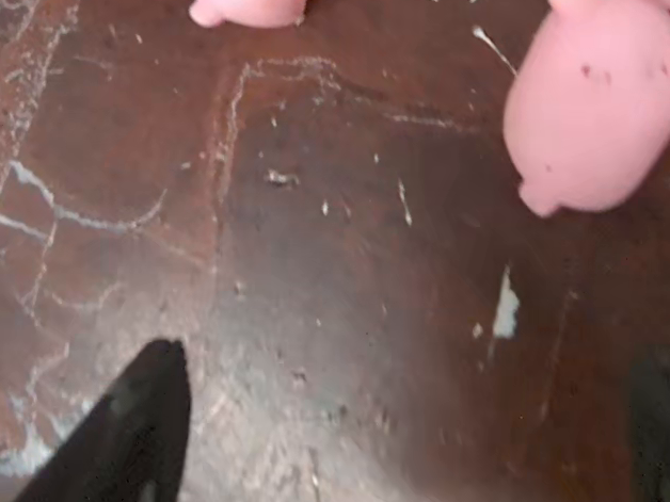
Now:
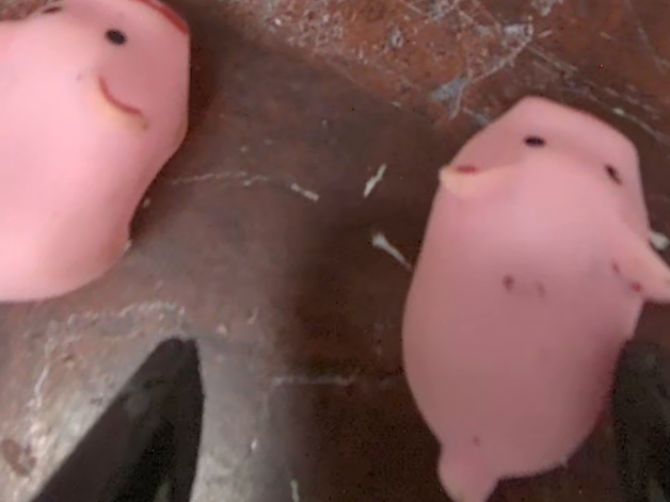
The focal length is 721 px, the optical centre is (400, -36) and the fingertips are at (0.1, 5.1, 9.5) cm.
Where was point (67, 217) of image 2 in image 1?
out of view
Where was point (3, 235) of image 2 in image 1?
out of view
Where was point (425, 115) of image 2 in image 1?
out of view
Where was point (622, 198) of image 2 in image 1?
out of view
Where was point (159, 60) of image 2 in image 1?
out of view
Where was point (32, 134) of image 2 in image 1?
out of view
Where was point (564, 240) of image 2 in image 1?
[629, 45]
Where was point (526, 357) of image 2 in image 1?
[592, 120]
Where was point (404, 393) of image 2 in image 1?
[493, 136]
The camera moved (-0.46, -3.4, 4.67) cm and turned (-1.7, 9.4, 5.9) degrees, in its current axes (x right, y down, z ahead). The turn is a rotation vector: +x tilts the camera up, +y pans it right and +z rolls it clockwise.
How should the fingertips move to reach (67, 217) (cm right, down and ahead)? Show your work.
In image 1: out of view, so can't triangulate
Estimated depth: about 10.3 cm
Right of the camera: about -4.8 cm
Down from the camera: about 3.4 cm
Offset = (right, down, depth) - fingertips = (-4.8, 3.4, 10.3) - (0.1, 5.1, 9.5) = (-4.9, -1.7, 0.8) cm
Between the fingers? maybe
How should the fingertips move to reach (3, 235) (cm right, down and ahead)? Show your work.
In image 1: out of view, so can't triangulate
Estimated depth: about 10.2 cm
Right of the camera: about -5.6 cm
Down from the camera: about 3.6 cm
Offset = (right, down, depth) - fingertips = (-5.6, 3.6, 10.2) - (0.1, 5.1, 9.5) = (-5.7, -1.5, 0.7) cm
Between the fingers? no
